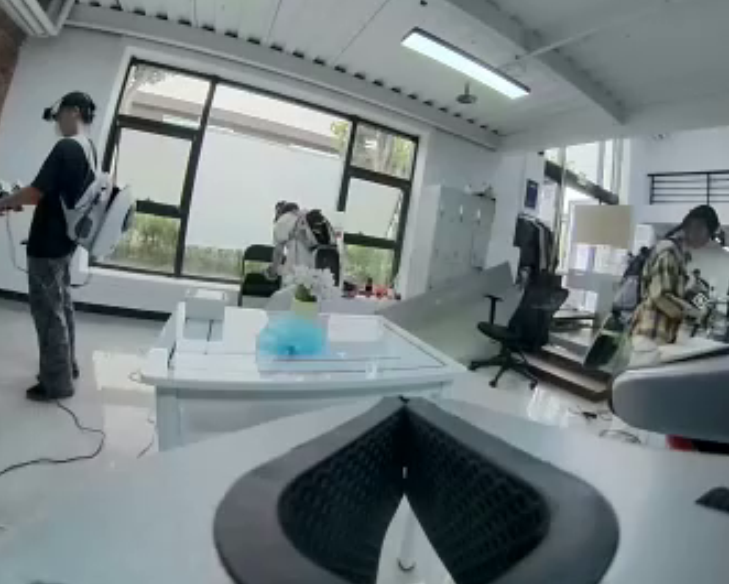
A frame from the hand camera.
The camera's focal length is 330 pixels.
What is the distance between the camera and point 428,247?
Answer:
3.72 metres.
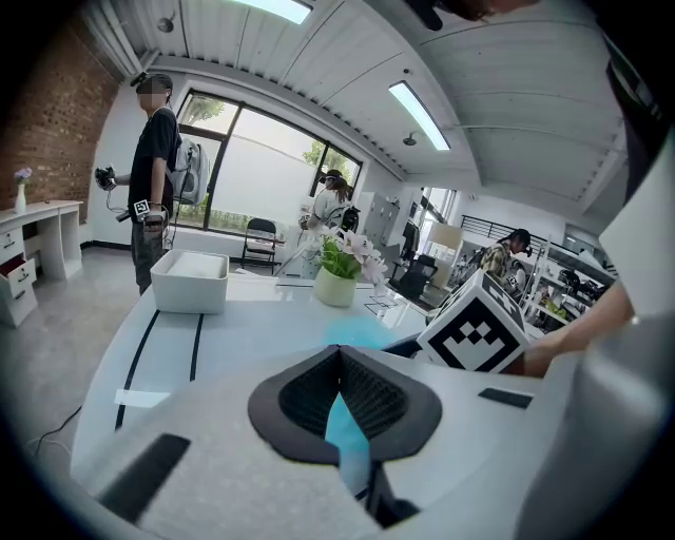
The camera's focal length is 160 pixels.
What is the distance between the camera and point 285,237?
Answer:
2.96 metres.
